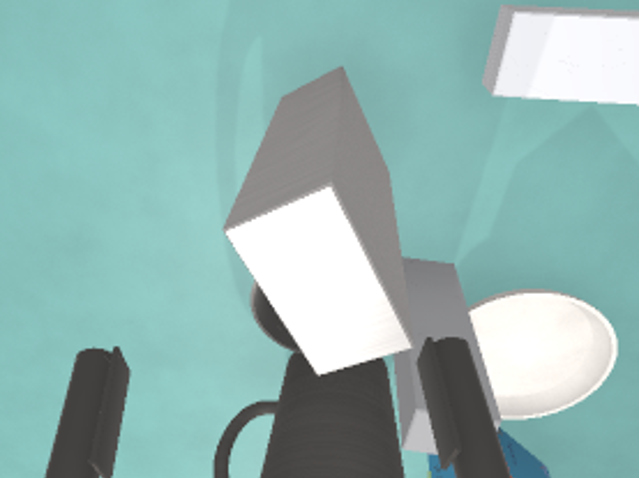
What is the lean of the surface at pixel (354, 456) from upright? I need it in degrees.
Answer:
3
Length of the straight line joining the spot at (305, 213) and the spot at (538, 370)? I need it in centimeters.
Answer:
27.3
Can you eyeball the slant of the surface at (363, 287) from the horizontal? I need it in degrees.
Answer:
0
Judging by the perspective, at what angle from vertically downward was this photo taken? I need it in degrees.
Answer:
30
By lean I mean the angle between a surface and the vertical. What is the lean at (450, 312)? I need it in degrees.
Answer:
0
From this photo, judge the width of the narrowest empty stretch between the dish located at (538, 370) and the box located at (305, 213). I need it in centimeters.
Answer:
9.7
